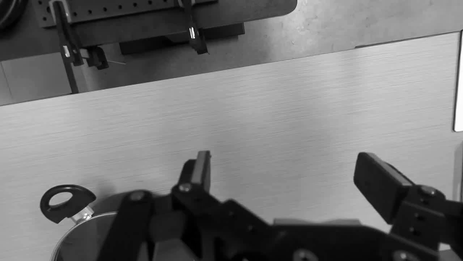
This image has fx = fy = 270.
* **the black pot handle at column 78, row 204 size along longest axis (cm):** 8.0
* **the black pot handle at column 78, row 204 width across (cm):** 5.7
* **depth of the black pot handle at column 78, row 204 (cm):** 43.5
